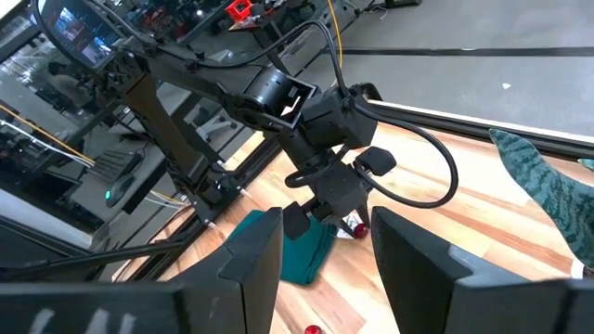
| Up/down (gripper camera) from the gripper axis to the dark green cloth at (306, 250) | Down. |
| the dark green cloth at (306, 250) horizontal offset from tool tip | Left: 0.5 cm. |
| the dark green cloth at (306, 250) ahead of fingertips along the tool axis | 32.5 cm. |
